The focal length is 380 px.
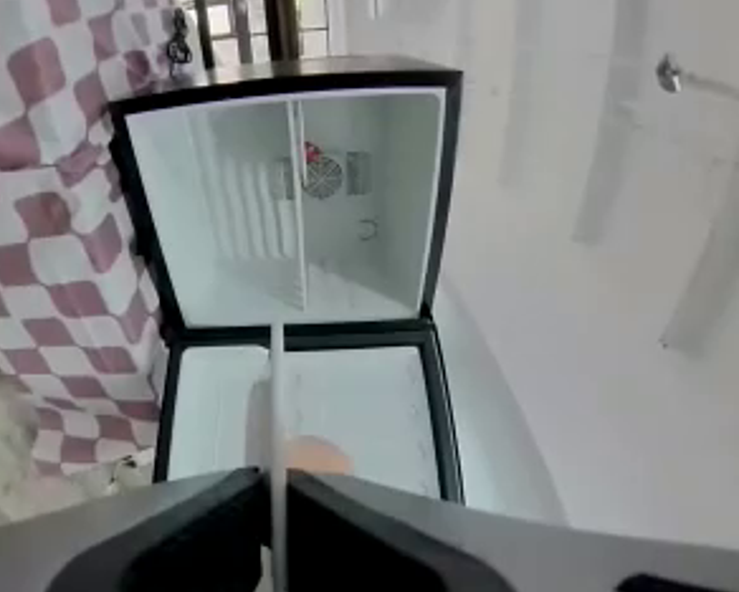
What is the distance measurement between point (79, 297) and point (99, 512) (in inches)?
19.77

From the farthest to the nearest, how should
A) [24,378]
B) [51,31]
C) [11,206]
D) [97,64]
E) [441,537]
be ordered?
[24,378]
[97,64]
[11,206]
[51,31]
[441,537]

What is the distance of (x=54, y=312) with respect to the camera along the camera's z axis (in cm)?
43.7

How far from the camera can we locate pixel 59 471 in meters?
0.600

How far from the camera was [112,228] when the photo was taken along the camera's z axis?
440 millimetres

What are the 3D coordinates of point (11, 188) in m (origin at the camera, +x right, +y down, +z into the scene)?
(-0.424, -0.134, 0.321)

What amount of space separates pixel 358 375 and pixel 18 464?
127.0 centimetres

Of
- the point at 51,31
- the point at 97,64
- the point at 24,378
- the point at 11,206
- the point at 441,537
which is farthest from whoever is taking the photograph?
the point at 24,378

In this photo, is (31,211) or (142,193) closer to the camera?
(31,211)

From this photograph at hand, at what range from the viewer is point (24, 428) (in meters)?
0.934

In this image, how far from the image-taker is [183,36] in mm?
696

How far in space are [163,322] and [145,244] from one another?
0.539 feet

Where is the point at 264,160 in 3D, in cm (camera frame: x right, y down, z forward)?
(-18.9, -25.6, 66.9)

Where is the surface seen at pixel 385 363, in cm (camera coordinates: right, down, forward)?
(2.8, 10.7, 61.6)

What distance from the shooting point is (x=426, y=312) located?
2.236 feet

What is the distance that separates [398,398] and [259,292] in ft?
1.058

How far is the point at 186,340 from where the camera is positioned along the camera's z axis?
1.928 ft

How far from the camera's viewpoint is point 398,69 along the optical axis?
446 millimetres

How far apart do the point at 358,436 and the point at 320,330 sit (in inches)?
7.30

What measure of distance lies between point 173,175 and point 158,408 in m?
0.417

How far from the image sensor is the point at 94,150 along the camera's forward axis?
375 mm

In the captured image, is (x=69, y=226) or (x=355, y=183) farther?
(x=355, y=183)

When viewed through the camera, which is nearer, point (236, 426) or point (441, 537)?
point (441, 537)
